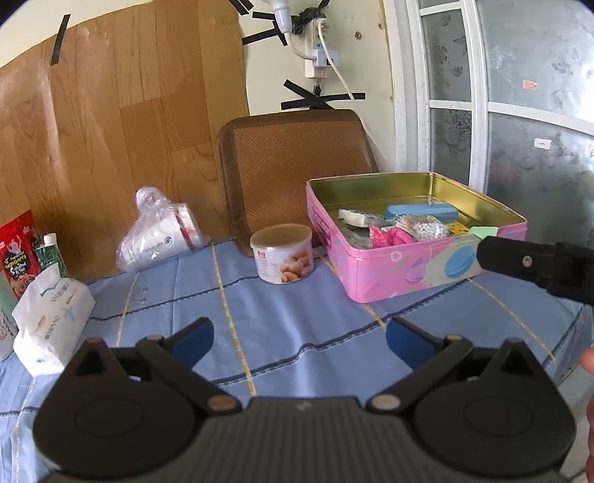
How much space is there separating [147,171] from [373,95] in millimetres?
571

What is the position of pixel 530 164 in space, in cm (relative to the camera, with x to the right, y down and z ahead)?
(44.8, -17.8, 38.6)

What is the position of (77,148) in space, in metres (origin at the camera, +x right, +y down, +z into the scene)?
(-0.444, -0.208, 0.373)

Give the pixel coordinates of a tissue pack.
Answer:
(52, 318)

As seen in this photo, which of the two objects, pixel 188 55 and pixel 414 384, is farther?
pixel 188 55

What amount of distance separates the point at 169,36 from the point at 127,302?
0.494m

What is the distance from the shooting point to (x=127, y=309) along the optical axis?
1.107 feet

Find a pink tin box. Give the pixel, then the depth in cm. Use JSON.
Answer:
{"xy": [401, 275], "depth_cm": 29.7}

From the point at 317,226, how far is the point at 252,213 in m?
0.162

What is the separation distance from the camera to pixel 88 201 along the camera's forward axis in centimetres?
42.8

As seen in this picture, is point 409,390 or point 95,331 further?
point 95,331

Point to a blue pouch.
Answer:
(420, 212)

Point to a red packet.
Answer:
(19, 256)

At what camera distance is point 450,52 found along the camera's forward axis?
18.30 inches

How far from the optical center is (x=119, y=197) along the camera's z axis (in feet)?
1.509

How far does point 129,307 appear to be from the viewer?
1.119 ft

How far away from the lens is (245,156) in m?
0.515

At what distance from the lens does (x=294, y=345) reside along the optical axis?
0.859 ft

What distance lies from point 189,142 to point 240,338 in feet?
1.334

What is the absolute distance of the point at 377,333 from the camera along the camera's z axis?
0.266 meters

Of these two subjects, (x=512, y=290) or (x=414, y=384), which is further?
(x=512, y=290)
